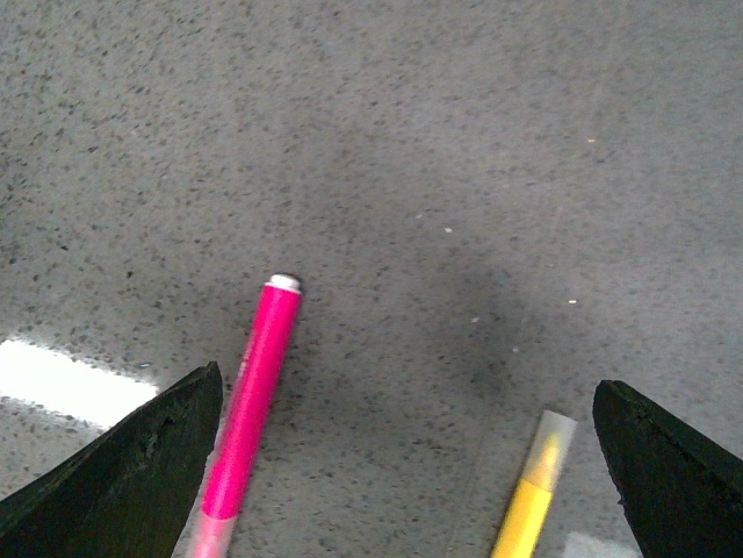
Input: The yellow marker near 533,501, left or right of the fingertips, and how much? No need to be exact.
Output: right 0.07m
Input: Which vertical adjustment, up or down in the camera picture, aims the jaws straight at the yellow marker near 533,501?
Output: down
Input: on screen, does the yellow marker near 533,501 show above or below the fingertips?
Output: below
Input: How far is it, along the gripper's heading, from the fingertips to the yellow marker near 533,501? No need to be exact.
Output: 0.06m
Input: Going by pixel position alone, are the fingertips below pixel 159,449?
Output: no
